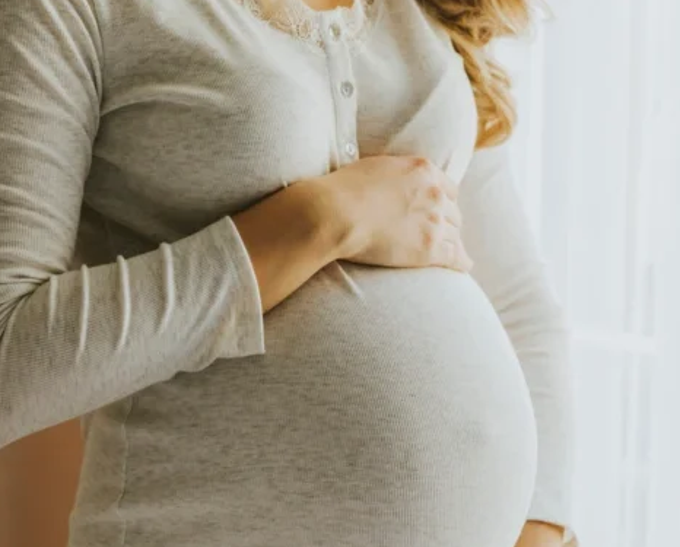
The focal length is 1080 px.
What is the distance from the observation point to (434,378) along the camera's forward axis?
91cm

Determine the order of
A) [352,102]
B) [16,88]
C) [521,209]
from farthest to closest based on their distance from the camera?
[521,209] > [352,102] > [16,88]

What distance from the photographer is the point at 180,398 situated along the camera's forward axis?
3.03 feet

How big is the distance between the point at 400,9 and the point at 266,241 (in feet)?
1.15

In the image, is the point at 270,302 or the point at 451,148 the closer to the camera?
the point at 270,302

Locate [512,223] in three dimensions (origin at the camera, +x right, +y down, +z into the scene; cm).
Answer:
(19, -5, 118)

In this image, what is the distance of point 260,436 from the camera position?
35.1 inches

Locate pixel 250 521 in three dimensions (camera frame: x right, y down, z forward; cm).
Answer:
(-7, 21, 90)

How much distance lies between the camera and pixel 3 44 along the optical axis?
2.67 ft

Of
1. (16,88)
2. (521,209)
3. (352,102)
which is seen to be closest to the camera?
(16,88)

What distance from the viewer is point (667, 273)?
4.17 ft

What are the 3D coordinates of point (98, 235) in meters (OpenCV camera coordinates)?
(-0.22, -0.03, 0.97)

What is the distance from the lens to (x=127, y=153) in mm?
893

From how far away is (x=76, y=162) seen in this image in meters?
0.85

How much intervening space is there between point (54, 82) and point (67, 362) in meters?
0.21

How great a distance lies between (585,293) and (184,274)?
2.16 ft

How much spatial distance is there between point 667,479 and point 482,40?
562 millimetres

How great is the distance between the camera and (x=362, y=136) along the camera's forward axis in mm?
1010

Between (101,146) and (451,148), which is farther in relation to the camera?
(451,148)

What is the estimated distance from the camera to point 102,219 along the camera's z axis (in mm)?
967

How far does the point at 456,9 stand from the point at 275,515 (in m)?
0.59

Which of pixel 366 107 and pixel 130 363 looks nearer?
pixel 130 363

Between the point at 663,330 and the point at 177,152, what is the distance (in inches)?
26.1
